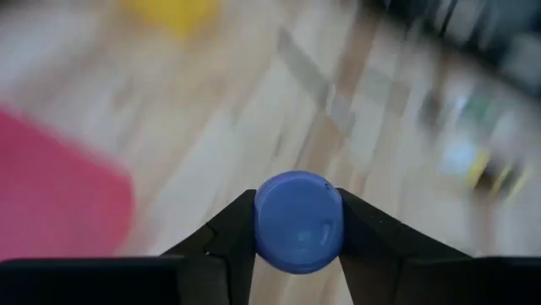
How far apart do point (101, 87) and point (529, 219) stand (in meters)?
0.527

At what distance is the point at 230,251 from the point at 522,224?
0.438 metres

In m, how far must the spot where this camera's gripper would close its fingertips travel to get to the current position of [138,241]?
0.160

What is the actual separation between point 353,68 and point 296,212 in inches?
13.55

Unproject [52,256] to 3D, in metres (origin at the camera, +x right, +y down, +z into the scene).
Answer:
(-0.155, 0.071, 0.191)

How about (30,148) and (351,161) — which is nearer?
(30,148)

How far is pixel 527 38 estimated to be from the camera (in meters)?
0.411

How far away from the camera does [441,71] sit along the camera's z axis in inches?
17.58

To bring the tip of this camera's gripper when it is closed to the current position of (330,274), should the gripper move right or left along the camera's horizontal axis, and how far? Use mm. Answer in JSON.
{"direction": "right", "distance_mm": 42}

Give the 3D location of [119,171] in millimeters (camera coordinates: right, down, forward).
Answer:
(-129, 14, 230)

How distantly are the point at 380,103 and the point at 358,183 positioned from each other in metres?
0.131

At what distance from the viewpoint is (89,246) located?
0.200m

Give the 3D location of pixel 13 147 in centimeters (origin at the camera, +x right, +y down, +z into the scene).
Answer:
(-20.3, -0.6, 21.3)

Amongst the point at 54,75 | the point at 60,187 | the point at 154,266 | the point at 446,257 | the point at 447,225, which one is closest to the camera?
the point at 154,266

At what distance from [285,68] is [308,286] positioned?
24.7 cm

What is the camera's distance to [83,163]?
0.733 ft

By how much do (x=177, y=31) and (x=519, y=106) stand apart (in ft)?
1.850

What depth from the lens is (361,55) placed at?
0.401m

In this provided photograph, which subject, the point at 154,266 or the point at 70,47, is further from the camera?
the point at 70,47

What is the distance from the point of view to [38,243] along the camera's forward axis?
0.630 feet

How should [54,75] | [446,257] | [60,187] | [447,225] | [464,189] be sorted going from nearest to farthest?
[446,257] → [60,187] → [54,75] → [447,225] → [464,189]

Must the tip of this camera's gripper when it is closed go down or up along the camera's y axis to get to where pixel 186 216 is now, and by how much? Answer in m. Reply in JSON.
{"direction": "down", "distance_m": 0.032}

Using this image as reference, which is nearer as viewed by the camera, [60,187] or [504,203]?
[60,187]

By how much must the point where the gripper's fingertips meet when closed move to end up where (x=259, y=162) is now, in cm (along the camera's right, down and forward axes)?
(-2.2, -1.2, 16.4)

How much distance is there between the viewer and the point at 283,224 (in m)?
0.086

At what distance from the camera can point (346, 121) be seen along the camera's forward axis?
0.333 metres

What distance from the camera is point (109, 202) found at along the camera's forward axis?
0.217 meters
